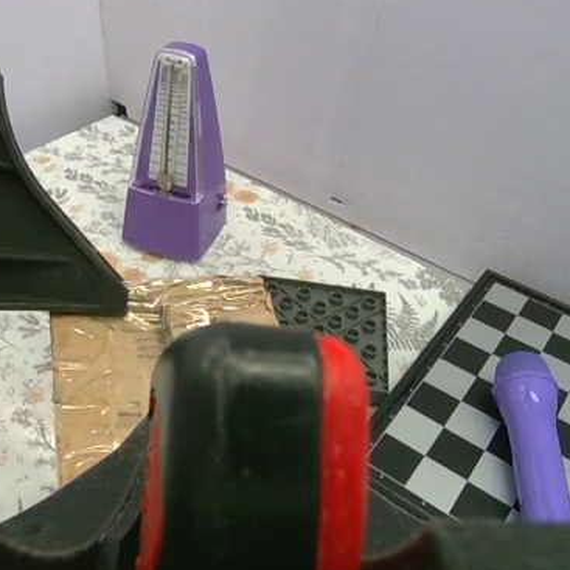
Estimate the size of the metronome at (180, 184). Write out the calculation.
Physical size ~ 20.4 cm
Endpoints: (167, 256), (205, 53)
Size in the image = sqrt((205 - 167)**2 + (256 - 53)**2) = 207 px
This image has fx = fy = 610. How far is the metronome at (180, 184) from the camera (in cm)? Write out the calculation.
Depth = focal length * physical size / size in the image = 610 * 20.4 / 207 = 60.1 cm
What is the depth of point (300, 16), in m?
0.659
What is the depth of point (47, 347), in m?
0.566
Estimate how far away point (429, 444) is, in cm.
48.4
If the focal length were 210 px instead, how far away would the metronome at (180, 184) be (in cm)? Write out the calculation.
Depth = focal length * physical size / size in the image = 210 * 20.4 / 207 = 20.7 cm
